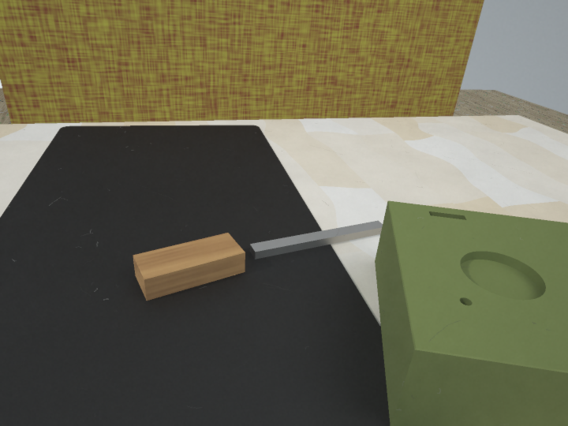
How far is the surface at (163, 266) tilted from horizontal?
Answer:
0 degrees
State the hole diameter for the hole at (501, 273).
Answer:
1.6 in
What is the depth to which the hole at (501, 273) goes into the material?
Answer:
0.2 in
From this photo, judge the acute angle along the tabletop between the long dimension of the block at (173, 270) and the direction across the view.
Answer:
31 degrees
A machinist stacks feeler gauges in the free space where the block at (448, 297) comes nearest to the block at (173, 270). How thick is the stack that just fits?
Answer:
3.4 in
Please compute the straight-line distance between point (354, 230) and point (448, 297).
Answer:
5.3 in
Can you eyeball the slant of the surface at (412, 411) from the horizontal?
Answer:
90 degrees
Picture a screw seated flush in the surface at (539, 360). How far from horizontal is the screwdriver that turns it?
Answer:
90 degrees
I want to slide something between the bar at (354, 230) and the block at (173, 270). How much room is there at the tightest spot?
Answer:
0.5 in
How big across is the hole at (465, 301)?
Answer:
0.2 in
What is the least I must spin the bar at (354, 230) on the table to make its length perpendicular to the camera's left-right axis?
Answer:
63 degrees
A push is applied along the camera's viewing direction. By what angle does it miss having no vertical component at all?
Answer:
29 degrees
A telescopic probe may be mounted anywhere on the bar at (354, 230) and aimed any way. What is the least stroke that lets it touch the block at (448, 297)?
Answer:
1.2 in
